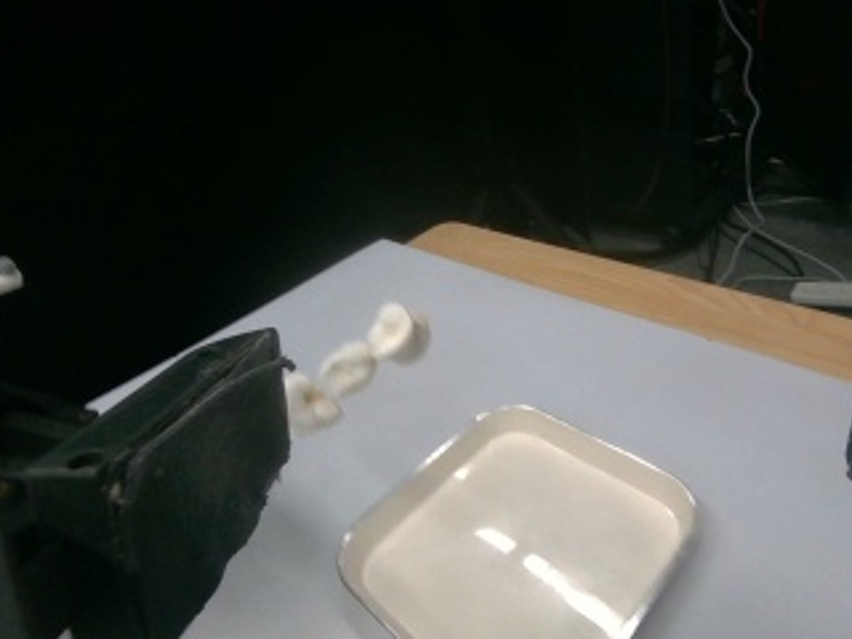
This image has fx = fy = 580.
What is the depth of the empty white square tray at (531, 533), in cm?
31.0
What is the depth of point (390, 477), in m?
0.368
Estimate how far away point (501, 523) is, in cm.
32.4
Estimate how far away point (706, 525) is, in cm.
30.2
